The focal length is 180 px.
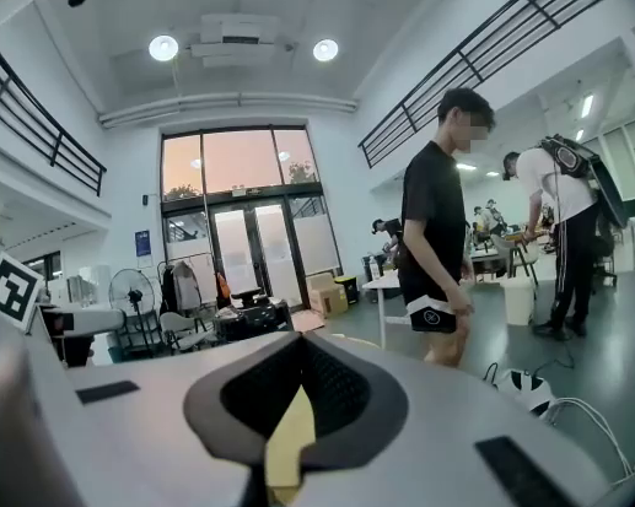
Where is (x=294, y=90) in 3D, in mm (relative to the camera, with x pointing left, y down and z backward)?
(512, -3889, -3470)

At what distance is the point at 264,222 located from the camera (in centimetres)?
362.3

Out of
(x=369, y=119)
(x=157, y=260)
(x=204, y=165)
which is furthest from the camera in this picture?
(x=369, y=119)

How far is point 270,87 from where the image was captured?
326.9 centimetres

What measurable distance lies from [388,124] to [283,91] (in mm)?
2562

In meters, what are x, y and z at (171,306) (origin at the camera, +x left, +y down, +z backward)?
(2.316, 0.882, -2.434)

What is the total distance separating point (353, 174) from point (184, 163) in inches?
150.71

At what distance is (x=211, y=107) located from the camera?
9.663ft

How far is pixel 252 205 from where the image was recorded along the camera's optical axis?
3557 mm

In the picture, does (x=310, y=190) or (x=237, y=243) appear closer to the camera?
(x=237, y=243)

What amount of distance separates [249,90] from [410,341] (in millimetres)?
5363

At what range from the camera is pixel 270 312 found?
476 mm

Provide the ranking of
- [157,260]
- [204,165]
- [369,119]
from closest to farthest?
1. [157,260]
2. [204,165]
3. [369,119]

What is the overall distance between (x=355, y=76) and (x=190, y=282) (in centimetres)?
570.7

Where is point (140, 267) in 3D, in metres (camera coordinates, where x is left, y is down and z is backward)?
(3.038, 0.283, -2.429)

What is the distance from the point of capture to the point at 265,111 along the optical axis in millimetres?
3495

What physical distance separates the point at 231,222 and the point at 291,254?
1.372 metres

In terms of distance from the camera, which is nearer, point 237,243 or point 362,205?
point 237,243

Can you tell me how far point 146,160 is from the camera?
253.9 centimetres

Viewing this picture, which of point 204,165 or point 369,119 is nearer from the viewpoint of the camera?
point 204,165

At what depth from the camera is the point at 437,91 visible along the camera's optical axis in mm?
2217

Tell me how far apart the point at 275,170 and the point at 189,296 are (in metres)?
3.081

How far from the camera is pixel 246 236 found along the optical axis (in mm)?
3479
